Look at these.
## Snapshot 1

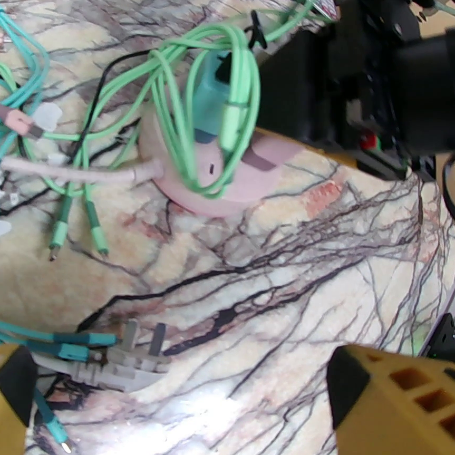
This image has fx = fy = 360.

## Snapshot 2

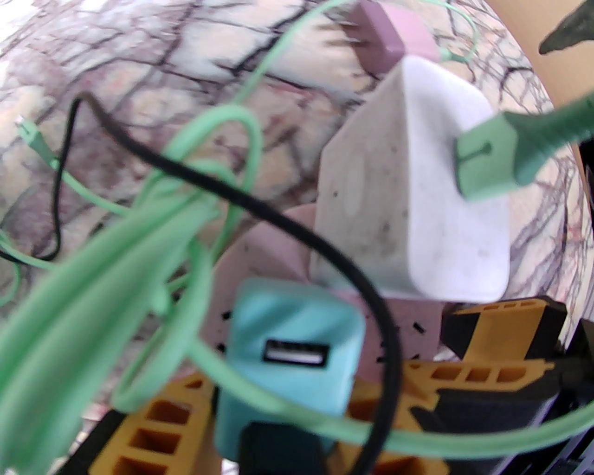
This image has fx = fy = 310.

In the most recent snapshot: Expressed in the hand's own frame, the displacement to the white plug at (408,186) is 2.9 cm to the right, 6.6 cm up and 1.3 cm back.
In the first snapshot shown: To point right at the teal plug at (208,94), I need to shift 2.3 cm to the right and 4.9 cm up.
